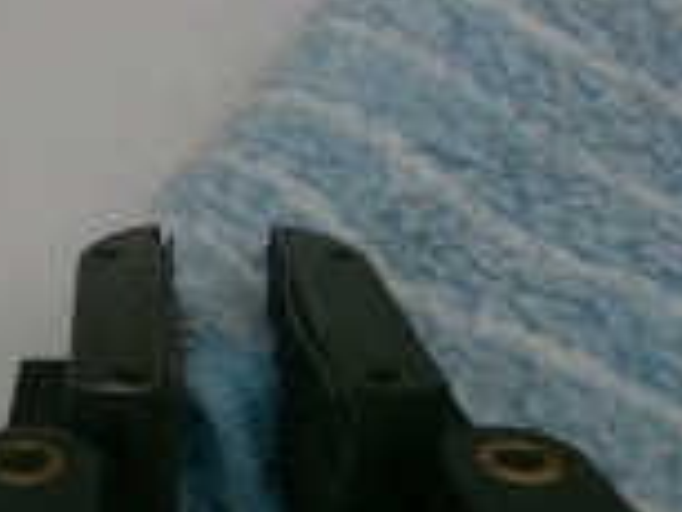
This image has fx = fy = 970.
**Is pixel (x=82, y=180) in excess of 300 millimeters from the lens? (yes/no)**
no

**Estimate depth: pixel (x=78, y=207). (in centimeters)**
Pixel (x=78, y=207) sits about 13.5 centimeters away.

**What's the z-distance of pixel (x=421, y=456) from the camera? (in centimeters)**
It's roughly 7.6 centimeters from the lens.

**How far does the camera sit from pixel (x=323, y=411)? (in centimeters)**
Roughly 7.8 centimeters.

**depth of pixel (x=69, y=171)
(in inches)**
5.4 inches, roughly.

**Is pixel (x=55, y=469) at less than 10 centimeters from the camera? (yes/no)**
yes

